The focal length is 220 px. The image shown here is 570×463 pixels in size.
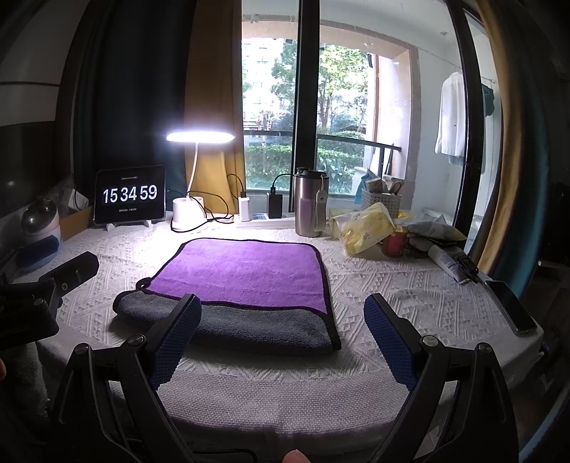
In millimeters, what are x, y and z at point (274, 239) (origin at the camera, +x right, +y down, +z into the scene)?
(-19, 15, 535)

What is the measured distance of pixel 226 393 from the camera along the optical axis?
0.545 feet

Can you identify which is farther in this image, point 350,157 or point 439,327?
point 350,157

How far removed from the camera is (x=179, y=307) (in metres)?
0.092

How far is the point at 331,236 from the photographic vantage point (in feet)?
1.848

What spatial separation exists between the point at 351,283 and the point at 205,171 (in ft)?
1.575

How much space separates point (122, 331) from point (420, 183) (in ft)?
8.573

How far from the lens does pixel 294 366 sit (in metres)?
0.204

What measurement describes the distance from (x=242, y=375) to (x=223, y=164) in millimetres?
525

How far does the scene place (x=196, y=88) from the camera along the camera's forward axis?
1.580ft

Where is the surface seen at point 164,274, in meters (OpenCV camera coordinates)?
(-0.208, 0.074, 0.344)

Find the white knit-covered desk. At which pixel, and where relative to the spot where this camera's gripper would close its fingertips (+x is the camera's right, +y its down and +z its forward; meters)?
[392, 296], offset (0.177, 0.065, 0.183)

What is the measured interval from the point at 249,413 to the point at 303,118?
0.750m

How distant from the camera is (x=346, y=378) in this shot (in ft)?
0.607

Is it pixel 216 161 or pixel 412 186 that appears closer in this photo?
pixel 216 161

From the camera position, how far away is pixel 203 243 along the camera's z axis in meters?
0.480

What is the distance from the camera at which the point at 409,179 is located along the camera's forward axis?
2.037m

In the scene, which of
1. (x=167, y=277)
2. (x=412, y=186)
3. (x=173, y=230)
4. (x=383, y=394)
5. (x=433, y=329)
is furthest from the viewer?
(x=412, y=186)
